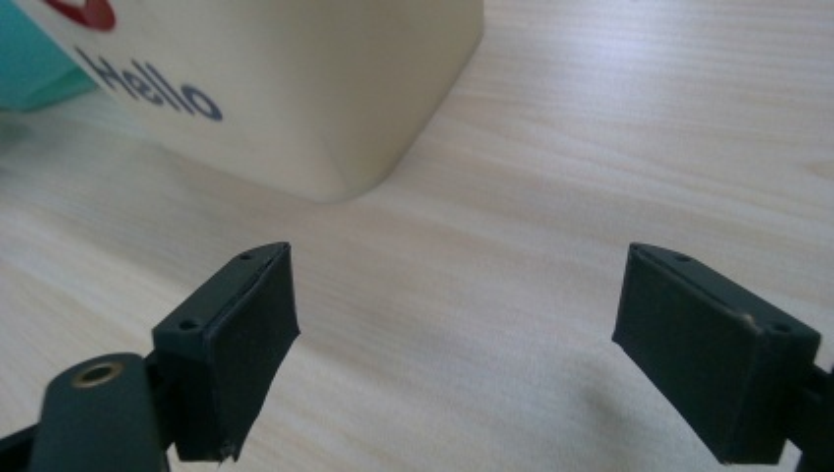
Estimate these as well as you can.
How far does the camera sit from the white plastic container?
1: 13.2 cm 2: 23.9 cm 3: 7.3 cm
1
